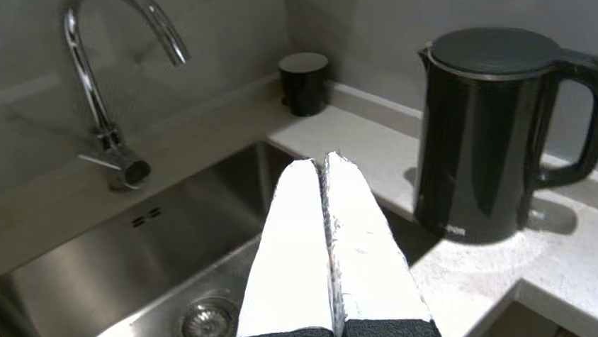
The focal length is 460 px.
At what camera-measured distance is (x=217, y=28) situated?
2.747 feet

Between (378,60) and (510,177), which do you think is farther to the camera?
(378,60)

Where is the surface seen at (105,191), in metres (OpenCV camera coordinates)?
(-0.317, 0.037, 0.737)

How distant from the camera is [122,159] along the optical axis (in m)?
0.670

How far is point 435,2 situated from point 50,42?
553 mm

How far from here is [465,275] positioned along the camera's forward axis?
0.546 metres

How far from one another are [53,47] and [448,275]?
62.0 cm

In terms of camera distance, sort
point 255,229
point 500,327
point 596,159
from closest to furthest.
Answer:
point 596,159, point 500,327, point 255,229

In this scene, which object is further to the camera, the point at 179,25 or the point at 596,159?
the point at 179,25

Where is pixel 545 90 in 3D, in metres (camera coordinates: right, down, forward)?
(0.248, -0.078, 0.480)

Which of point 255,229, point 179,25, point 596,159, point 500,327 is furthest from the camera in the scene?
point 255,229

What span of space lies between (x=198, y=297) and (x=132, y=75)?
40.3 centimetres

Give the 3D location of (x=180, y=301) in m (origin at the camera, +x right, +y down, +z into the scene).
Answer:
(-0.215, 0.241, 0.812)

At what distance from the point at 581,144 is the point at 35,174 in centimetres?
79.0

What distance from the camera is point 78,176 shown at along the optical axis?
2.423 ft

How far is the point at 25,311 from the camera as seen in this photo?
64.3 cm

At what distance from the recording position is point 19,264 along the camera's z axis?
24.30 inches

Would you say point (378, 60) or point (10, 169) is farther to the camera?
point (378, 60)

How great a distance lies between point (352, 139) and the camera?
814 mm

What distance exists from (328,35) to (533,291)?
55.9 cm

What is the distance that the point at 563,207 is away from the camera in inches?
24.80

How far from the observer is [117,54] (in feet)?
2.372

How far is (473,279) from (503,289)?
0.109ft
